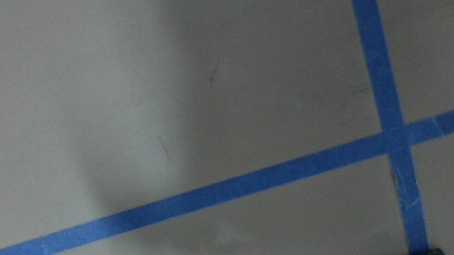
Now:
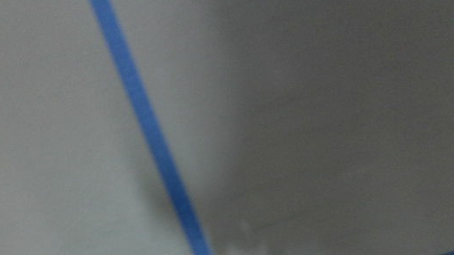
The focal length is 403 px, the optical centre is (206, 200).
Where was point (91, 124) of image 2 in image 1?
out of view
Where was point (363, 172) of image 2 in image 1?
out of view
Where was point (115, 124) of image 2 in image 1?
out of view
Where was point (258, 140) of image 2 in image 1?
out of view
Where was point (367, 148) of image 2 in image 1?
out of view
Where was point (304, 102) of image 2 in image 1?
out of view
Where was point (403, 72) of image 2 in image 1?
out of view
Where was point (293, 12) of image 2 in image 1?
out of view
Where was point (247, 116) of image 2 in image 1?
out of view
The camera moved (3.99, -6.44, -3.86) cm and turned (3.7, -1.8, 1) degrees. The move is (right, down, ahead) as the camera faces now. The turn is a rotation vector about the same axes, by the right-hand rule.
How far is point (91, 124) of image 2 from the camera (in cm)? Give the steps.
Same point in image 1: out of view, so can't triangulate
Estimated depth ≈ 20.7 cm
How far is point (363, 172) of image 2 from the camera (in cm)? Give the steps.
Same point in image 1: out of view, so can't triangulate
Estimated depth ≈ 20.9 cm
